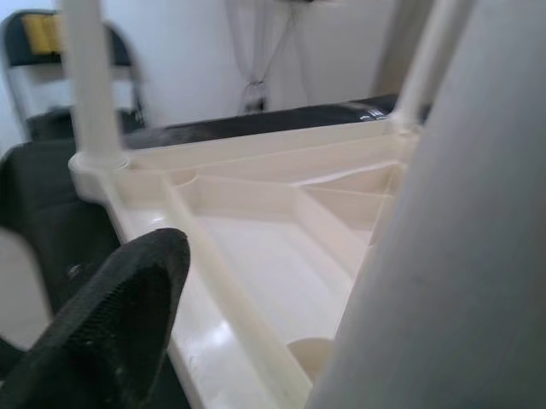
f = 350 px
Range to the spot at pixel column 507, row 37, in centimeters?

About 6.5cm from the camera.

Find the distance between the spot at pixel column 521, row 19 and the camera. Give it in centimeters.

The spot at pixel column 521, row 19 sits about 6.4cm away.

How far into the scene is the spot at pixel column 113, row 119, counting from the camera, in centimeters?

Roughly 30.0cm from the viewpoint.

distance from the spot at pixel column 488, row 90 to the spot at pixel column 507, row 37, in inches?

I get 0.4in.

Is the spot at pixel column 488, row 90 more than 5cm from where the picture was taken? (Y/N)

Y

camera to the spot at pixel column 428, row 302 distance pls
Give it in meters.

The spot at pixel column 428, row 302 sits about 0.046m away.

